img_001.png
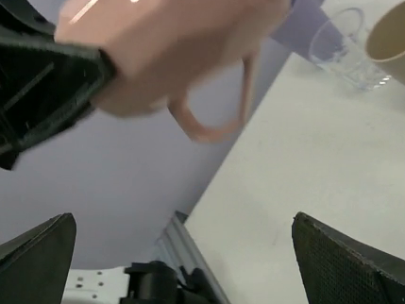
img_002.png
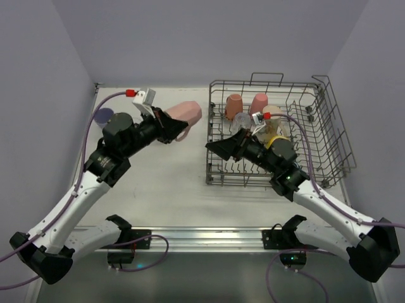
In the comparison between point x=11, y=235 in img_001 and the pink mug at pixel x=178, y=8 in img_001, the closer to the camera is the pink mug at pixel x=178, y=8 in img_001.
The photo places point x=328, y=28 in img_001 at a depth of 22.8 inches.
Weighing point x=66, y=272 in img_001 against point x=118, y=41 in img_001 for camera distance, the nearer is point x=66, y=272 in img_001.
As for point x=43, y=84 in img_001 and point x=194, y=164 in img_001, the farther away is point x=194, y=164 in img_001.
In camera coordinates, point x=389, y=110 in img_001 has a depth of 19.1 inches.
